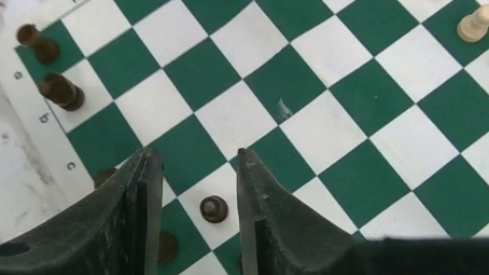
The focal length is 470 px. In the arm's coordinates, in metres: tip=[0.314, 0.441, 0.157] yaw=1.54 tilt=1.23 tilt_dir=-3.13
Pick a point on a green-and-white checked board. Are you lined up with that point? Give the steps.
Green-and-white checked board: pixel (248, 38)
Where the gripper would land, going straight down: (235, 210)
Gap right in the image ≈ 0.012 m
Gap up in the image ≈ 0.107 m
Image right, in the arm's axes = (cos(yaw), sin(yaw)) = (cos(1.54), sin(1.54)) = (0.031, 1.000)
Image up, in the arm's axes = (-sin(yaw), cos(yaw)) = (-1.000, 0.031)
Move = gap right × image right + gap up × image up = 0.012 × (0.031, 1.000) + 0.107 × (-1.000, 0.031) = (-0.107, 0.015) m
New position = tip + move = (0.314, 0.441) + (-0.107, 0.015) = (0.207, 0.456) m
Distance to move = √((-0.107)² + 0.015²) = 0.108 m
Lined up (within 0.02 m)? 0.108 ≥ 0.02, so no
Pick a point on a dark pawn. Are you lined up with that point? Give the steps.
Dark pawn: pixel (45, 49)
Where the gripper would land, going straight down: (235, 210)
Gap right in the image ≈ -0.118 m
Gap up in the image ≈ 0.102 m
Image right, in the arm's axes = (cos(yaw), sin(yaw)) = (cos(1.54), sin(1.54)) = (0.031, 1.000)
Image up, in the arm's axes = (-sin(yaw), cos(yaw)) = (-1.000, 0.031)
Move = gap right × image right + gap up × image up = -0.118 × (0.031, 1.000) + 0.102 × (-1.000, 0.031) = (-0.106, -0.115) m
New position = tip + move = (0.314, 0.441) + (-0.106, -0.115) = (0.208, 0.326) m
Distance to move = √((-0.106)² + (-0.115)²) = 0.156 m
Lined up (within 0.02 m)? 0.156 ≥ 0.02, so no
